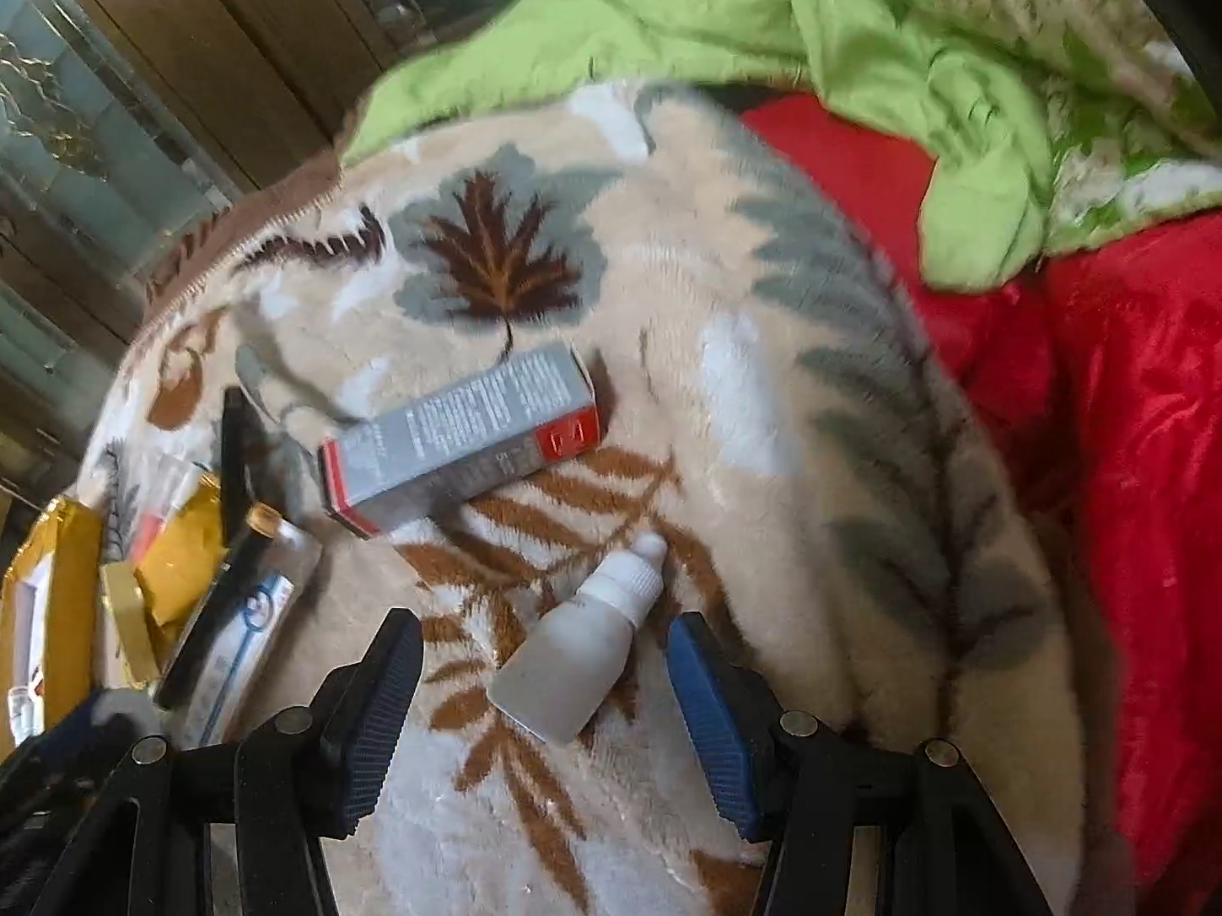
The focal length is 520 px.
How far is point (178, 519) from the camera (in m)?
0.22
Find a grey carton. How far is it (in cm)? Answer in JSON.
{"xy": [465, 441], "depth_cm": 15.6}
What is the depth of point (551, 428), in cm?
16.0
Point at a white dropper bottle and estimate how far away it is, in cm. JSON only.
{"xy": [583, 648], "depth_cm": 12.5}
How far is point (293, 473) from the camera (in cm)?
23.8
